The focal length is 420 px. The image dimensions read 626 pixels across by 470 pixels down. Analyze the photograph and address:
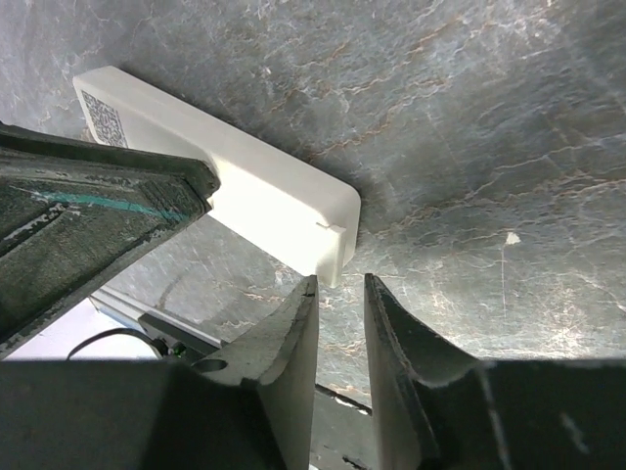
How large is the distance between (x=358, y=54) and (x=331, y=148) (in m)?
0.04

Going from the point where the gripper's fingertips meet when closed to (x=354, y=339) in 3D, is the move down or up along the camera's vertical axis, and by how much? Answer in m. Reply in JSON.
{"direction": "down", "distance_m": 0.033}

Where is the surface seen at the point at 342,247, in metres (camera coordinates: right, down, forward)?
(0.010, 0.004, 0.140)

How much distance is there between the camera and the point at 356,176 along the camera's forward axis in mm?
143

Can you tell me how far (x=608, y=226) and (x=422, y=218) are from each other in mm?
52

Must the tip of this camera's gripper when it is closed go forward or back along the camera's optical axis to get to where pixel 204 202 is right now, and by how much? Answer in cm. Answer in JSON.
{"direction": "back", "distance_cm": 2.1}

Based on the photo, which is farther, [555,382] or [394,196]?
[394,196]

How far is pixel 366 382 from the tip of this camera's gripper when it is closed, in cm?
9.3

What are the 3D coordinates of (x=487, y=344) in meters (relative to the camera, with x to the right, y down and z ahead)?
(0.062, 0.039, 0.145)

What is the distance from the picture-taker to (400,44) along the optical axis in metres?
0.11

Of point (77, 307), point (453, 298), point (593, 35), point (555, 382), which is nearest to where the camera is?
point (555, 382)

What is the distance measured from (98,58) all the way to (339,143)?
15.0 cm

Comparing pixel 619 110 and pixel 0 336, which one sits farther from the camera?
pixel 0 336

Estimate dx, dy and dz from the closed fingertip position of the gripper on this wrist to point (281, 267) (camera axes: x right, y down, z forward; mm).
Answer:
(-26, -1, 63)

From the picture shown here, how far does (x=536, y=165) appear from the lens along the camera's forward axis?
100mm

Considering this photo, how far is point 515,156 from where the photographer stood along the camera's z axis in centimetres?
10.3

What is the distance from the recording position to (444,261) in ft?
0.45

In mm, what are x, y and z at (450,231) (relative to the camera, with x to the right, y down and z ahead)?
(43, -1, 129)

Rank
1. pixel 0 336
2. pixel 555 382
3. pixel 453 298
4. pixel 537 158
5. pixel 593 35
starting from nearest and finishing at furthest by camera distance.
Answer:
pixel 555 382, pixel 593 35, pixel 537 158, pixel 0 336, pixel 453 298

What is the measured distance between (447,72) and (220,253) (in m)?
0.18

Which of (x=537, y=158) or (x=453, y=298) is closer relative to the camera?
(x=537, y=158)

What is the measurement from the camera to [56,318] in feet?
0.41

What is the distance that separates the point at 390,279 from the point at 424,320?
0.068 ft

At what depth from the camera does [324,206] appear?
13.4 cm

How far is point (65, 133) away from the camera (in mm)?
309

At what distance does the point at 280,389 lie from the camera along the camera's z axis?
0.06 metres

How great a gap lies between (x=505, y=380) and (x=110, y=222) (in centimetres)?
11.6
